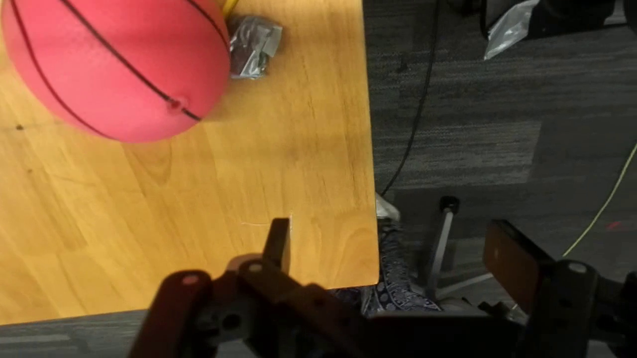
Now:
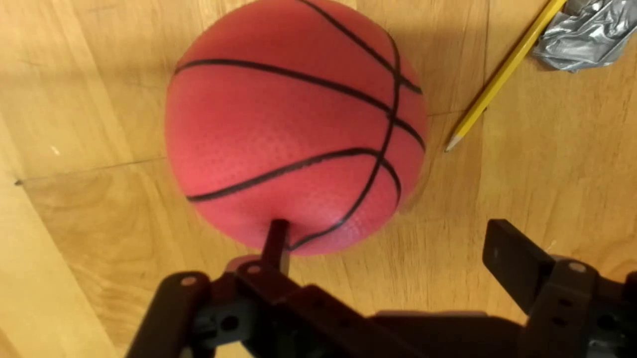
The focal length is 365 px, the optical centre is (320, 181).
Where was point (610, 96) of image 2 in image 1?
[295, 97]
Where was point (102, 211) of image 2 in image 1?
out of view
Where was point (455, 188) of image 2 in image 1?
[195, 166]
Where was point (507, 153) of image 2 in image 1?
[228, 140]
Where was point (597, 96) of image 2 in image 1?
[285, 97]
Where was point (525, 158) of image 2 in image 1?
[244, 144]
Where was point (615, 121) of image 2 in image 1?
[306, 116]
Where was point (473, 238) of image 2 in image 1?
[224, 207]
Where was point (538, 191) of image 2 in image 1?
[265, 170]
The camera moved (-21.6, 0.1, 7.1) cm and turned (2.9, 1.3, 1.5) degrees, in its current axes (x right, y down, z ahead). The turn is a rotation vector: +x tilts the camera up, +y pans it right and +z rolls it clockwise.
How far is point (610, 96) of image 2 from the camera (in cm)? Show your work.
Same point in image 1: (295, 97)
Lens distortion: small
With the camera's turn undone = (295, 97) rotated by (-2.9, -1.3, -1.5) degrees = (285, 117)
Shift in x = 285 - 610 = -325 px
Pixels from centre = 285 - 320 = -35 px
Depth = (focal length * move right - pixels from centre * move ahead) / shift = (365 * (-21.6) - (-35) * 7.1) / (-325) = (-7884 - (-248.5)) / (-325) = -7635.5 / (-325) = 23.5 cm
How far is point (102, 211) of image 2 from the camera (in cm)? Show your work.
Same point in image 1: out of view, so can't triangulate
Depth ~ 24.8 cm
